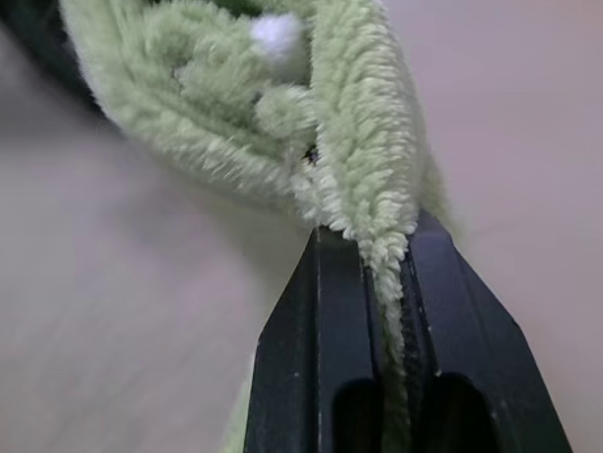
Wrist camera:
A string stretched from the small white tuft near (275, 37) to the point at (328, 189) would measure 30 millimetres.
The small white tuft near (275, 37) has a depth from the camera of 87 millimetres.
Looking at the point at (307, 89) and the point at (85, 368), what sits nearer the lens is the point at (307, 89).
